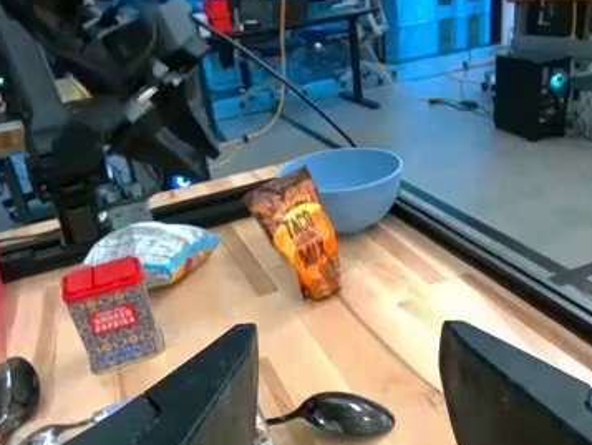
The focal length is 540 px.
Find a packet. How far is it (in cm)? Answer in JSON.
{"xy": [284, 205], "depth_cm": 51.0}
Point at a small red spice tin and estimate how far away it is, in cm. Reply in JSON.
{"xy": [103, 289], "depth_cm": 44.0}
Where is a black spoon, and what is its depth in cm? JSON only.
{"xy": [10, 394], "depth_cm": 42.4}
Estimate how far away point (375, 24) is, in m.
4.821
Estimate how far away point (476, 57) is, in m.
5.112
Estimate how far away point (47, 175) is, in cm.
60.2
